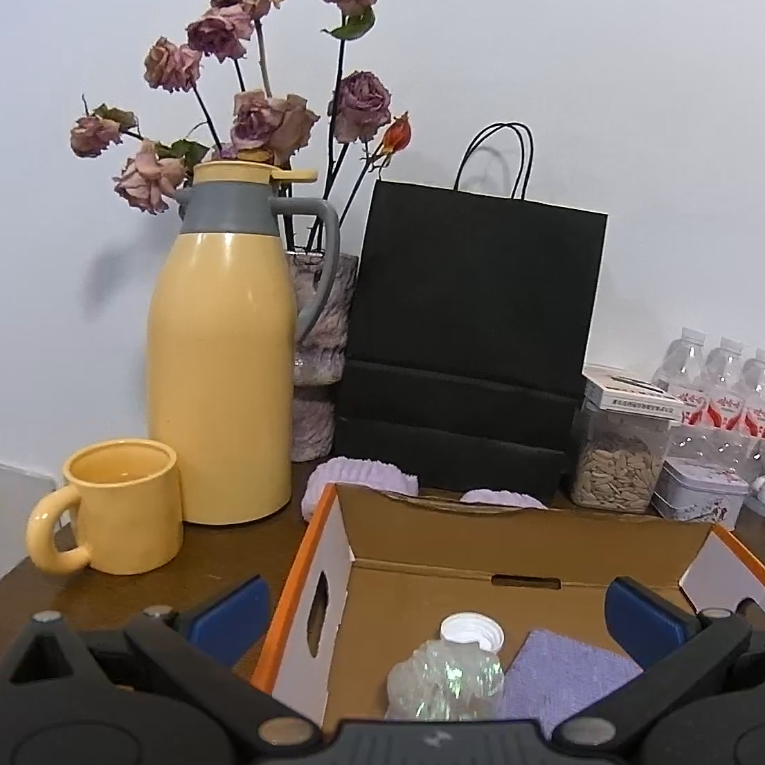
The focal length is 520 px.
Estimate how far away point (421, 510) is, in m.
0.382
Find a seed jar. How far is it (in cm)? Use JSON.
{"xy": [617, 451], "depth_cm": 54.6}
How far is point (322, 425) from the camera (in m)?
0.571
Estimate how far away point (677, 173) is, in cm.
54.0
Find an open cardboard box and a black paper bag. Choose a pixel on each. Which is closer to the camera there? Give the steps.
Open cardboard box: pixel (510, 534), depth ≈ 39.2 cm
Black paper bag: pixel (469, 347), depth ≈ 52.6 cm
Compare the depths: 39.2 < 52.6
Closer: open cardboard box
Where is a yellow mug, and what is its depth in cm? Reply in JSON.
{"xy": [116, 510], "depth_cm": 30.7}
